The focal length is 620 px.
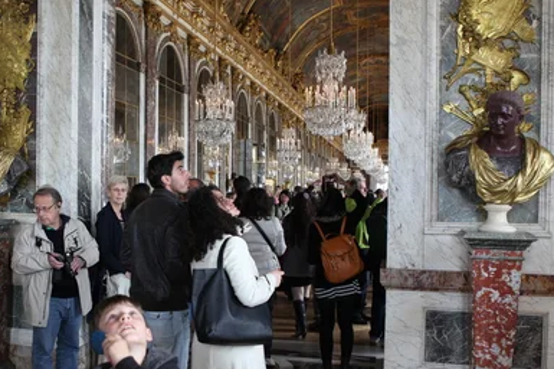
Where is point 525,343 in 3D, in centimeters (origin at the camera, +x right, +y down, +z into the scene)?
(175, 113, 451)

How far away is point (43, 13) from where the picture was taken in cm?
540

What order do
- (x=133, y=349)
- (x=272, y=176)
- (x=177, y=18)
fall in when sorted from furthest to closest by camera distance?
(x=272, y=176)
(x=177, y=18)
(x=133, y=349)

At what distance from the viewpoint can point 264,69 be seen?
18.0m

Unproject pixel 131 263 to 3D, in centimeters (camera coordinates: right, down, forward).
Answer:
(-84, 45, 354)

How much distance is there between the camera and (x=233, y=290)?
2.93 meters

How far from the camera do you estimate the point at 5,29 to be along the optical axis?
17.9ft

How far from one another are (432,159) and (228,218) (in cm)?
219

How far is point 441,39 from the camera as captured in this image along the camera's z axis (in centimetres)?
474

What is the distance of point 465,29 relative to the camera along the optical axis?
4.69 meters

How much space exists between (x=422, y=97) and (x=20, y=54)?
3.44 m

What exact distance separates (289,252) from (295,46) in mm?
15214

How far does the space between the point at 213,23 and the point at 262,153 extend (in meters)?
6.46

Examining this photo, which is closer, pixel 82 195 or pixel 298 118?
pixel 82 195

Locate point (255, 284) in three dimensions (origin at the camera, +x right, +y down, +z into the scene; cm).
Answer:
(-10, 47, 292)

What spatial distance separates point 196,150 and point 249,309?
378 inches

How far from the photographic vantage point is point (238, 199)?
5.69 metres

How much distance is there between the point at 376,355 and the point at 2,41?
188 inches

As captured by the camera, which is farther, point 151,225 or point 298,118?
point 298,118

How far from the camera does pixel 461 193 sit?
15.2ft

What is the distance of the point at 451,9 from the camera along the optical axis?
4737 millimetres

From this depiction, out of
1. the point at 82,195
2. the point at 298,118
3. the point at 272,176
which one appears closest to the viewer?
the point at 82,195

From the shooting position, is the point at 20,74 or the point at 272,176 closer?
the point at 20,74
